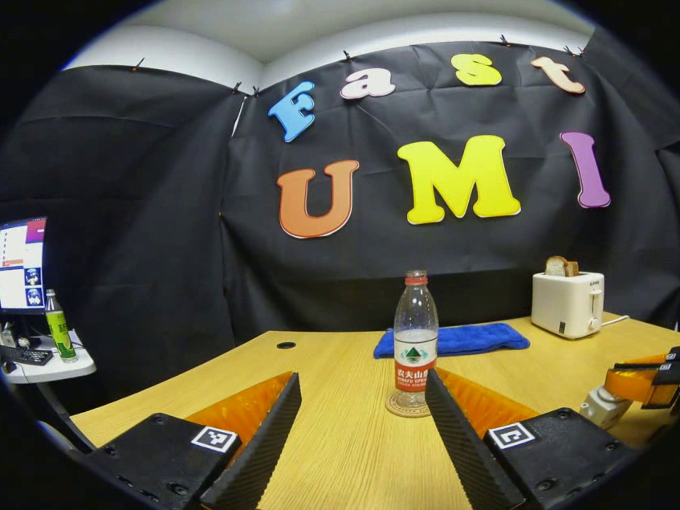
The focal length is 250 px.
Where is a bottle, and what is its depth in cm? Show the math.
Pixel: (416, 321)
Edge pixels: (394, 341), (437, 343)
Span in the image = sqrt((437 - 394)^2 + (343 - 341)^2) = 43 px
Physical span: about 5.3 cm
Distance from the camera = focal length * physical span / span in the image = 250 * 5.3 / 43 = 30.8 cm
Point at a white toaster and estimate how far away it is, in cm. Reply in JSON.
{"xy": [565, 295], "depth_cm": 41.1}
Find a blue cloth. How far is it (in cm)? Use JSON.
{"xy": [473, 339], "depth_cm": 49.5}
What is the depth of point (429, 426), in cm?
24.6
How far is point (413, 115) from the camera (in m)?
0.705
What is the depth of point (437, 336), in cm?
30.2
